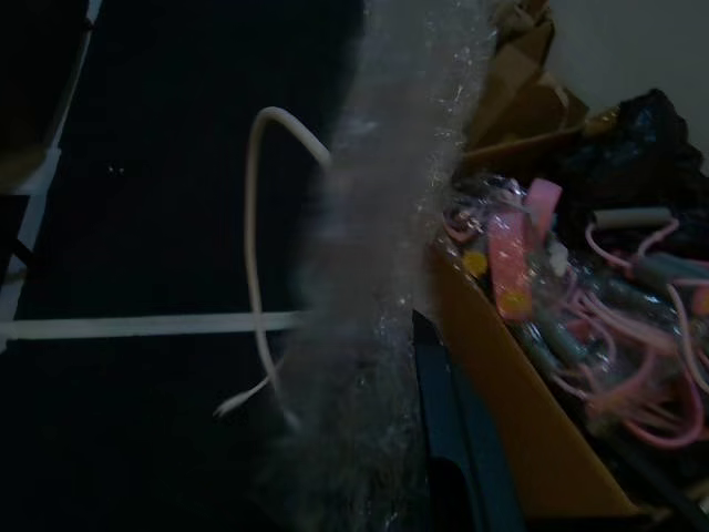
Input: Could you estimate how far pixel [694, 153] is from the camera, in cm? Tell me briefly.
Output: From where the picture was taken, pixel [694, 153] is about 60.3 cm away.
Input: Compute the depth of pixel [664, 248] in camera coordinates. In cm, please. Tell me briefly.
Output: Seen from the camera, pixel [664, 248] lies at a depth of 56.4 cm.
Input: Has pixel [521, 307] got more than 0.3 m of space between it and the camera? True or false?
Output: True
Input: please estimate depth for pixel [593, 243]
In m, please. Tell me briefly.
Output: In camera coordinates, pixel [593, 243] has a depth of 0.569 m.
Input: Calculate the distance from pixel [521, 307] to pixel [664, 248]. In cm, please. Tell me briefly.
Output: Pixel [521, 307] and pixel [664, 248] are 22.2 cm apart.
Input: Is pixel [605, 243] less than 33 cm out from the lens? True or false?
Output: False
